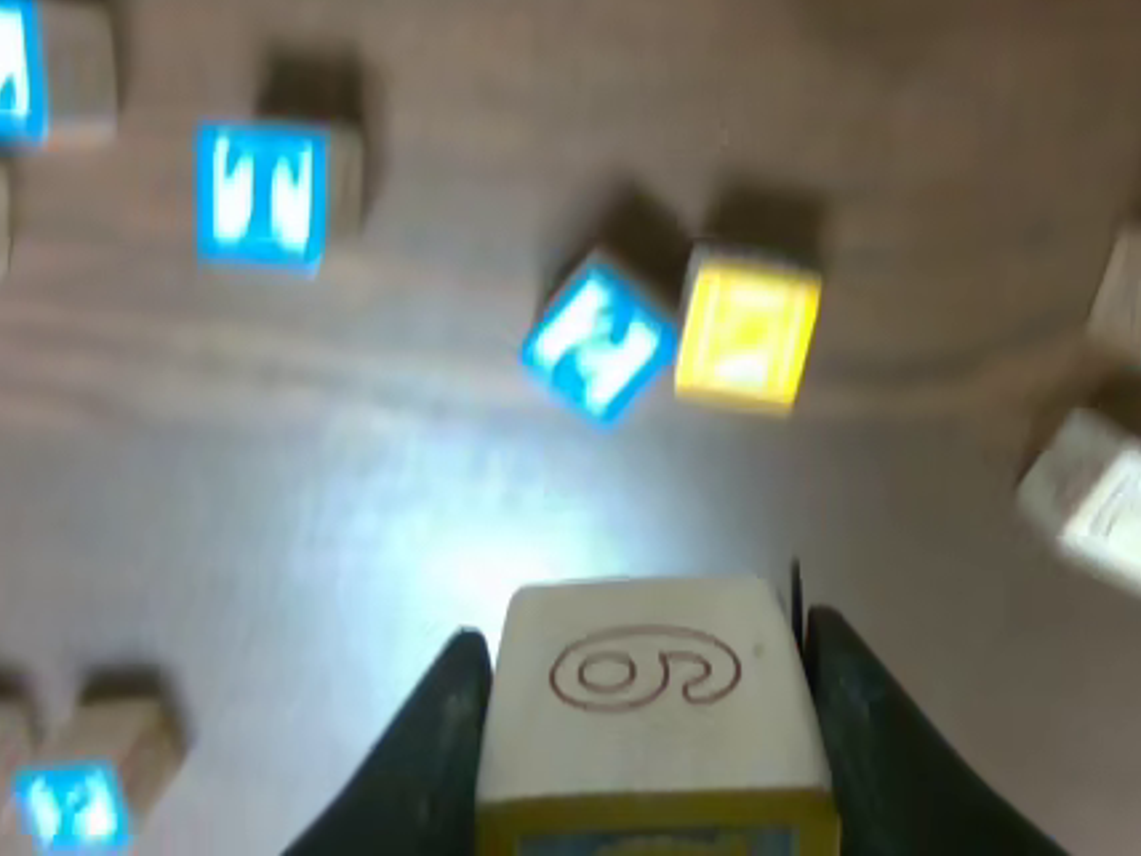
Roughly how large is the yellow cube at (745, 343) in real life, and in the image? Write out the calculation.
Real span ≈ 3.5 cm
Edge pixels: (735, 402), (760, 263)
Span in pixels = √((760 − 735)² + (402 − 263)²) = 141 px
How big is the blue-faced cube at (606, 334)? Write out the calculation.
Real span ≈ 3.4 cm
Edge pixels: (554, 393), (645, 292)
Span in pixels = √((645 − 554)² + (393 − 292)²) = 136 px
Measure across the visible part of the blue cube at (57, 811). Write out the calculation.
Real span ≈ 3.2 cm
Edge pixels: (22, 815), (123, 804)
Span in pixels = √((123 − 22)² + (815 − 804)²) = 102 px
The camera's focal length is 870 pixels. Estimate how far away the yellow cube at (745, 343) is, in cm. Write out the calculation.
Distance from the camera = focal length × real span / span in pixels = 870 × 3.5 / 141 = 21.6 cm
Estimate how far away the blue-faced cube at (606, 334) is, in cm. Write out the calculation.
Distance from the camera = focal length × real span / span in pixels = 870 × 3.4 / 136 = 21.8 cm
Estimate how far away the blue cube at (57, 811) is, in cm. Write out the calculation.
Distance from the camera = focal length × real span / span in pixels = 870 × 3.2 / 102 = 27.3 cm
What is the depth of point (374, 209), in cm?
23.2
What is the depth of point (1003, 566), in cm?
26.4
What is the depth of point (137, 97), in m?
0.22
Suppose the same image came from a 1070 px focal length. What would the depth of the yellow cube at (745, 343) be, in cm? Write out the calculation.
Distance from the camera = focal length × real span / span in pixels = 1070 × 3.5 / 141 = 26.6 cm
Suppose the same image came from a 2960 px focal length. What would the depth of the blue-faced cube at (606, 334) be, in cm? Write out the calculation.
Distance from the camera = focal length × real span / span in pixels = 2960 × 3.4 / 136 = 74.0 cm
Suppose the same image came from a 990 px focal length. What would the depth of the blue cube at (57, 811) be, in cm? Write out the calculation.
Distance from the camera = focal length × real span / span in pixels = 990 × 3.2 / 102 = 31.1 cm
